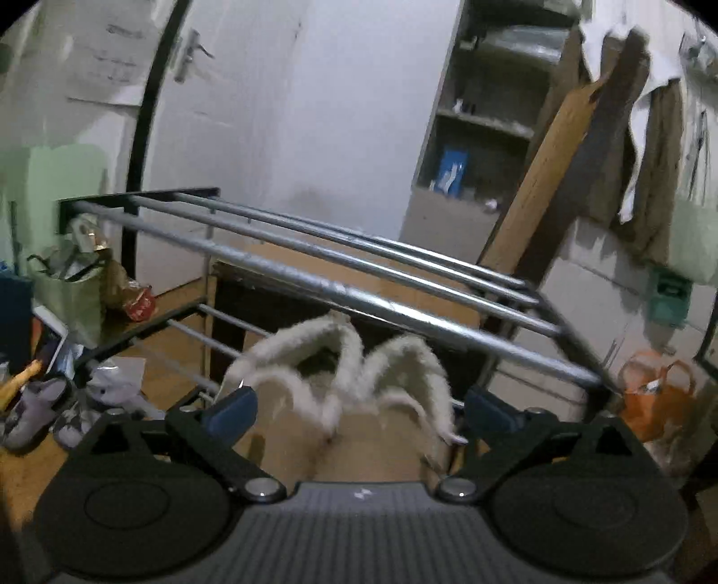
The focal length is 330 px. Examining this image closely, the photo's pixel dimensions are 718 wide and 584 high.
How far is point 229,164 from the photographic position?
1.395 meters

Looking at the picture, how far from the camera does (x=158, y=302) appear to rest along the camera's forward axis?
1.203 m

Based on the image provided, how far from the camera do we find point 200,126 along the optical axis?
1.124 meters

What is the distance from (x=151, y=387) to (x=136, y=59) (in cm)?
108.9

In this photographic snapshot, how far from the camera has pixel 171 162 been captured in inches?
42.12

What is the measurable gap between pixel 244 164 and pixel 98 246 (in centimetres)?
94.4

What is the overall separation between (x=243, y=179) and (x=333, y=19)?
3.322 ft

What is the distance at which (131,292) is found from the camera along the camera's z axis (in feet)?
3.177

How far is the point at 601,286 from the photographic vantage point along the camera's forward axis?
94.0 cm

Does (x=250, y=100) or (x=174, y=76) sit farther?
(x=250, y=100)

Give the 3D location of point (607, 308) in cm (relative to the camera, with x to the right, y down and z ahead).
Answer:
(87.1, 0.6, 95.1)

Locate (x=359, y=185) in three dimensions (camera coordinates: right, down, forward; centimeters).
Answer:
(-0.2, -57.2, 152.5)

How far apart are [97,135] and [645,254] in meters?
1.878

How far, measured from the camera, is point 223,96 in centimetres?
115.4

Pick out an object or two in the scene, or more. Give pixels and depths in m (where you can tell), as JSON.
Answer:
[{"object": "white door", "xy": [234, 112], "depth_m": 1.257}, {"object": "green bag", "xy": [72, 291], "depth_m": 0.607}, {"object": "orange bag", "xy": [655, 395]}]

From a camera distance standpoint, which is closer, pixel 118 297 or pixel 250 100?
pixel 118 297

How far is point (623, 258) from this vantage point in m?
0.875

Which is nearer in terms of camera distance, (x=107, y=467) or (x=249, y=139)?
(x=107, y=467)
